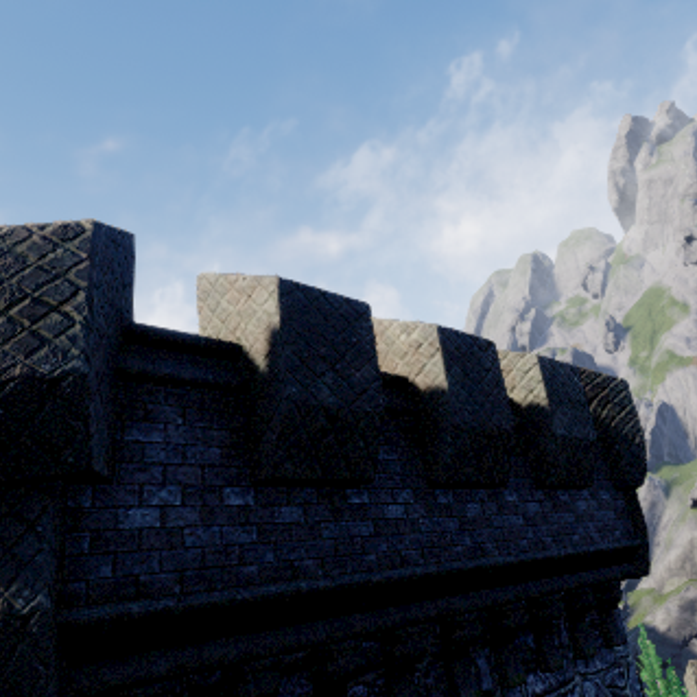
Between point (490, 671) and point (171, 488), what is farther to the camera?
point (490, 671)

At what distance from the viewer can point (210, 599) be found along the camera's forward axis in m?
5.77

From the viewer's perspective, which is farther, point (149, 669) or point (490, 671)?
point (490, 671)

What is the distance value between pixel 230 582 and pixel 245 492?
697mm

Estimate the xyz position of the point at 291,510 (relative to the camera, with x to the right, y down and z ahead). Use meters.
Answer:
(-0.48, 1.38, 6.68)

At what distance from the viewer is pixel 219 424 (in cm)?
634

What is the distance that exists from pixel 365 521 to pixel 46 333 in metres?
3.71

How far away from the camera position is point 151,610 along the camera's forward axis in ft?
17.7

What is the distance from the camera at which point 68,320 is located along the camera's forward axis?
504 cm

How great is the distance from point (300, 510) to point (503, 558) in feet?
10.7

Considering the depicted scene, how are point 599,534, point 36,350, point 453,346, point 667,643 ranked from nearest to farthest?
point 36,350, point 453,346, point 599,534, point 667,643

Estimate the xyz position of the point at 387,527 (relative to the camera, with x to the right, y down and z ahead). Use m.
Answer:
(0.43, 1.75, 7.57)

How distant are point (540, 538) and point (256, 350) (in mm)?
5229

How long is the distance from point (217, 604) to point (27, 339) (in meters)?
2.45

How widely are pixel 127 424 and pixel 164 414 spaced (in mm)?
345

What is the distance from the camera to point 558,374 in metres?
10.6

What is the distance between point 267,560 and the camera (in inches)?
250

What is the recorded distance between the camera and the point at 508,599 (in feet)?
29.1

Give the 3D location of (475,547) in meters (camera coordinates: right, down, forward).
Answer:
(1.50, 2.22, 8.58)

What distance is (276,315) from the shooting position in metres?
6.54

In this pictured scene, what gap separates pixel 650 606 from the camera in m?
80.5

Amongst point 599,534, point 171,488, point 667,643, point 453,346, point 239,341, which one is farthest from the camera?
point 667,643

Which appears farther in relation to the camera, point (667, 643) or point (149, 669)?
point (667, 643)
